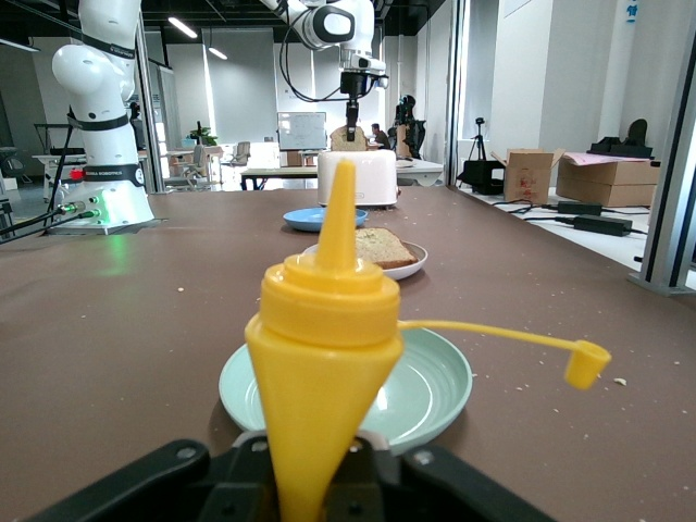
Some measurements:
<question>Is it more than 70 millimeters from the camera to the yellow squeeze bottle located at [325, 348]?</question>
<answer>Yes</answer>
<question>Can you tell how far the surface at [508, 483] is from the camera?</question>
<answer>25.6 centimeters</answer>
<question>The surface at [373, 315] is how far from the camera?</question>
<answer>10.5 centimeters</answer>
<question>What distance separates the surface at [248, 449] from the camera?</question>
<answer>11.7 centimeters</answer>
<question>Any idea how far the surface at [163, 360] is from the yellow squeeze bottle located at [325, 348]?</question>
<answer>35.9 centimeters</answer>
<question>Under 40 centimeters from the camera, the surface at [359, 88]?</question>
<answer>No</answer>
